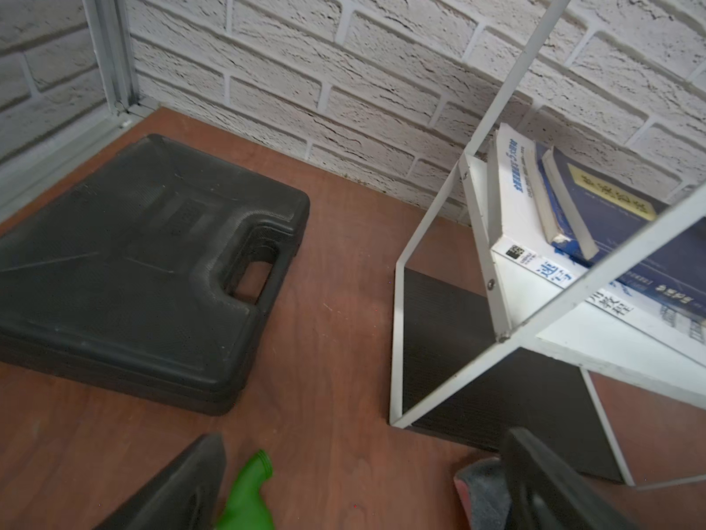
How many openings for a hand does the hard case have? One
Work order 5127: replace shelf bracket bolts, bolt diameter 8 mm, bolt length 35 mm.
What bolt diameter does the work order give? The work order gives a bolt diameter of 8 mm.
depth from camera for the spot at (483, 486)
In millimetres, please. Leave out the unit. 259
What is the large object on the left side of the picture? It is a hard plastic carrying case with a built-in handle.
Report the depth value at point (477, 469). In millimetres, please. Leave out the unit. 268
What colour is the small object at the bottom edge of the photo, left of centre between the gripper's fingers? Bright green
Guess how far the flat black case at (123, 266) is from the lens. In millimetres, please. Leave out the unit. 230
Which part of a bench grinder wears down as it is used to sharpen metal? The abrasive wheel
